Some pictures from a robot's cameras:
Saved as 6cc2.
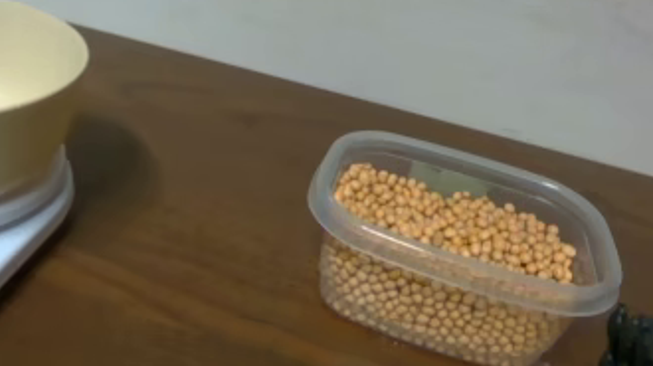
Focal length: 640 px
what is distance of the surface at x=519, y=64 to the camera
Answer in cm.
Approximately 59.7 cm.

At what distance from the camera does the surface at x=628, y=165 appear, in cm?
Roughly 63.2 cm.

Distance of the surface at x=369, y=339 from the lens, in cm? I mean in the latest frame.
It's 35.4 cm away.

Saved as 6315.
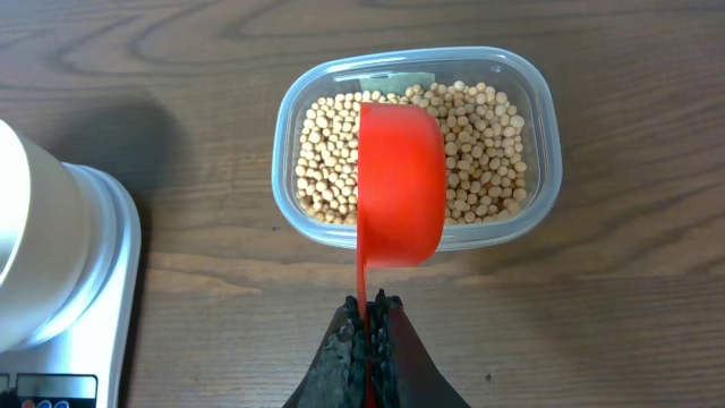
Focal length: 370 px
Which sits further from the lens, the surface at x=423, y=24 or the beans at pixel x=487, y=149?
It would be the surface at x=423, y=24.

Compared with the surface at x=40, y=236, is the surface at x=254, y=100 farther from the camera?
Yes

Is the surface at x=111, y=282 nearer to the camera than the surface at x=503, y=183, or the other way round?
The surface at x=503, y=183 is closer to the camera.

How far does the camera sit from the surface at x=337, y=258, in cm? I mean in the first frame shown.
33.7 cm or so.

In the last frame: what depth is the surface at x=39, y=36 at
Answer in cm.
Maybe 39.8 cm.

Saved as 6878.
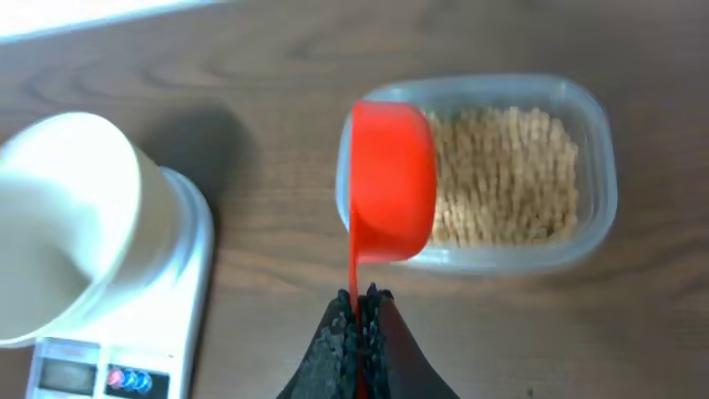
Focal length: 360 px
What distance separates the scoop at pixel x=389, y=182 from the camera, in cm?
I'd say 10.3 cm.

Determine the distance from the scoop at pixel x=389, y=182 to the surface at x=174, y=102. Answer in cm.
Estimated: 38.0 cm.

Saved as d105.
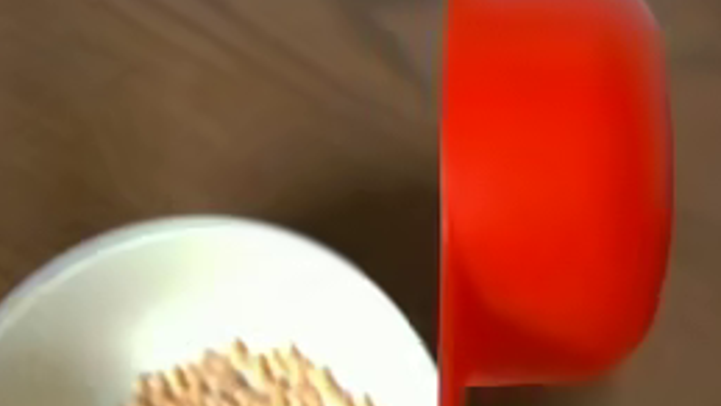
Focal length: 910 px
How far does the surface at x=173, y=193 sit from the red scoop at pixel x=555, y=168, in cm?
Estimated: 33.1 cm.

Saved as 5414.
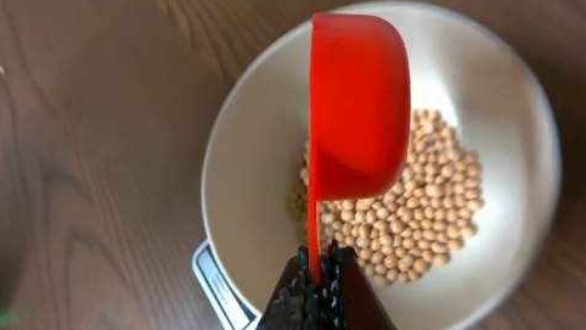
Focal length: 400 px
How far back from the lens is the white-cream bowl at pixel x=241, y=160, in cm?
23.4 cm, roughly.

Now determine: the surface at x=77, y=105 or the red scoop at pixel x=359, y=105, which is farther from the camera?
The surface at x=77, y=105, by depth.

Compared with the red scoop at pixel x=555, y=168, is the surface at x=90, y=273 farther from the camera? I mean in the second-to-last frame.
Yes

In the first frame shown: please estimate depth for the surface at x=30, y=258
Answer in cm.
Approximately 34.3 cm.

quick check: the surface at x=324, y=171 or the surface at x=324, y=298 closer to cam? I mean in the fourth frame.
Looks like the surface at x=324, y=298.

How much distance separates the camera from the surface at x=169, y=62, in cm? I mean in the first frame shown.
About 60.4 cm from the camera.

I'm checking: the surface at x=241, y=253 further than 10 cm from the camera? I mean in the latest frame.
Yes

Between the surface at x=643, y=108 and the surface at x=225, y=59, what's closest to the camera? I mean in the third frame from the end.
The surface at x=643, y=108 is closer to the camera.

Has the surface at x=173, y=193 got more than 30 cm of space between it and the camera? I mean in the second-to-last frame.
Yes

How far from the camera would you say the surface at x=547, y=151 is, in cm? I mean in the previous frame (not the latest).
Around 10.2 cm.

